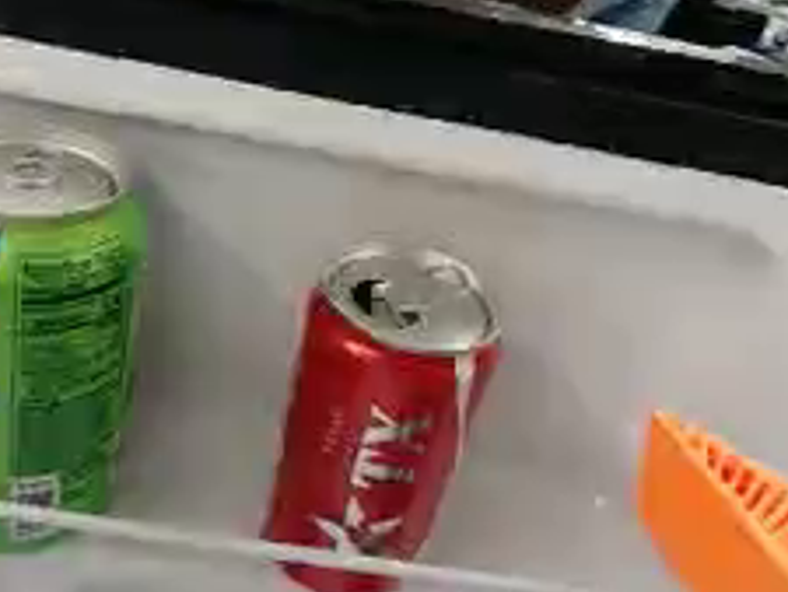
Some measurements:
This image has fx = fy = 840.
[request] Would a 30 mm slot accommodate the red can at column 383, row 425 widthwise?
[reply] No
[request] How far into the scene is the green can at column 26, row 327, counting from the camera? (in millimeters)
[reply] The green can at column 26, row 327 sits about 206 mm away.
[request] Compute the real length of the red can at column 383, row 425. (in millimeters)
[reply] It measures roughly 92 mm.
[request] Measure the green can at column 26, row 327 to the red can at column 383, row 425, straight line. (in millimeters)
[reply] Somewhere around 95 mm.
